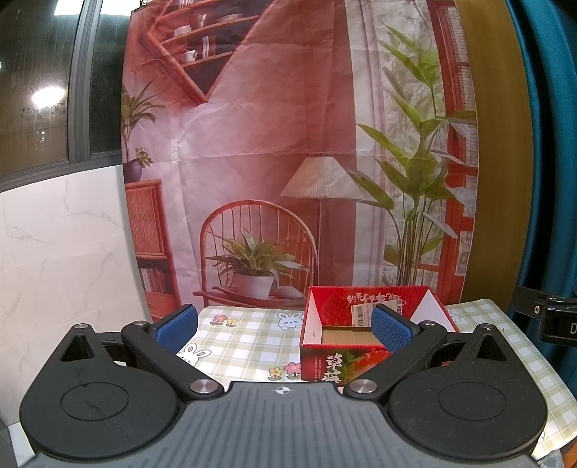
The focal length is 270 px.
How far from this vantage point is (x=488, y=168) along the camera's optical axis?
2.024 feet

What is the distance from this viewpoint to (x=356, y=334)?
2.058ft

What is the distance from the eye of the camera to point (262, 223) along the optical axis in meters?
0.82

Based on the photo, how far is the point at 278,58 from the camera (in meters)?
0.65

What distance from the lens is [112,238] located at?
1.04 meters

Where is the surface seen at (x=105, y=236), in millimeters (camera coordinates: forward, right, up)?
(1015, -790, 23)

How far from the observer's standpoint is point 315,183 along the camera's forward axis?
0.75 metres

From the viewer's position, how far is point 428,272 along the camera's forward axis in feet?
2.45

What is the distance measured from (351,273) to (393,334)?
0.72 metres

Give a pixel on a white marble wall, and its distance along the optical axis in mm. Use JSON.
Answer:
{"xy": [54, 252], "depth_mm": 821}

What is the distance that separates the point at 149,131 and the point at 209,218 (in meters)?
0.38

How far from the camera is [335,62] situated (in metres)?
0.62

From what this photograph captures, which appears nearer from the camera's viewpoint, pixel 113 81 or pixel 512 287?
pixel 512 287

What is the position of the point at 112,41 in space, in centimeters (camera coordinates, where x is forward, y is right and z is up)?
(87.2, -87.0, 102.1)

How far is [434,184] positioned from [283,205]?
0.44 metres

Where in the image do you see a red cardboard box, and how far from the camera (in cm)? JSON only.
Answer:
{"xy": [361, 346], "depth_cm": 41.5}

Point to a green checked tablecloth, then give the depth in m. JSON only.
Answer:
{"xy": [245, 338], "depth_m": 0.651}

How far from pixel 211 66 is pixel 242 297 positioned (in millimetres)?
771

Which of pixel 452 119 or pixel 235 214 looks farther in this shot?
pixel 235 214

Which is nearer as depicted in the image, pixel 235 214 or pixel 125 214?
pixel 235 214
